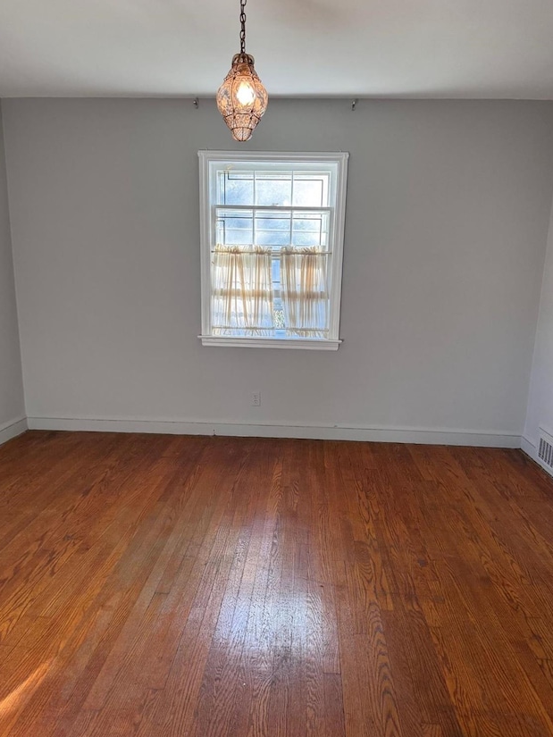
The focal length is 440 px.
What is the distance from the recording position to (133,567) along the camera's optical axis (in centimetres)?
211

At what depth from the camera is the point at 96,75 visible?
9.52 feet

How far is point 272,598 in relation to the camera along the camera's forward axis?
1.93m

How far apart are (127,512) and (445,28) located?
3139mm

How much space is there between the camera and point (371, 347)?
357 cm

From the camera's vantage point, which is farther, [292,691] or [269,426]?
[269,426]

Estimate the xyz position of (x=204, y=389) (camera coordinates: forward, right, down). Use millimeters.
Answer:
(3723, -617, 183)

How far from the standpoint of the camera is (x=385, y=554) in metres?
2.25

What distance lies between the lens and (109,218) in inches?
137

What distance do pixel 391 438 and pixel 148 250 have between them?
253 cm

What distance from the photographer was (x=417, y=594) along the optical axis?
197cm

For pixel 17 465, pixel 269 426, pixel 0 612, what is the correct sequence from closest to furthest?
pixel 0 612, pixel 17 465, pixel 269 426

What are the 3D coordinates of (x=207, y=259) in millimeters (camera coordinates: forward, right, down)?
(3490, -548, -869)

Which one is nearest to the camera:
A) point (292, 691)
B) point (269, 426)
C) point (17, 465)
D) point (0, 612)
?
point (292, 691)

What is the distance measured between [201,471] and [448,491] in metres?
1.70

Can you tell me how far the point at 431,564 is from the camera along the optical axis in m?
2.18

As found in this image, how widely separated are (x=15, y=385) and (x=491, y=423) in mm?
4014

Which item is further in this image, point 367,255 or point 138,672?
point 367,255

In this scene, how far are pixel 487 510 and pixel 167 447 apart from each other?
2.35m

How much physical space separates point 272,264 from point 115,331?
142 centimetres

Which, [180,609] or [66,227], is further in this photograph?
[66,227]

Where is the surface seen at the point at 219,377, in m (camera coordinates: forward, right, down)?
(3.70, -0.48, 0.08)

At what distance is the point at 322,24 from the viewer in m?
2.23
